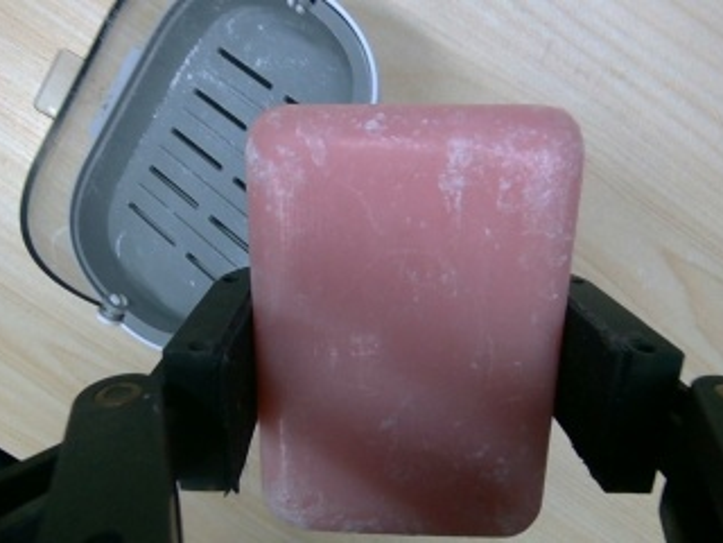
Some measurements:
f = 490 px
- distance from camera to the bench located at 717,136: 19 centimetres
- the pink soap bar located at 410,317 compared to the grey soap dish located at 184,170, nearer: the pink soap bar
- the point at 613,50 vs the point at 554,489 farther: the point at 554,489
- the point at 89,197 depth value: 17 centimetres
- farther from camera (the point at 672,78 vs the point at 297,455): the point at 672,78
- estimated depth of the point at 360,292: 8 centimetres
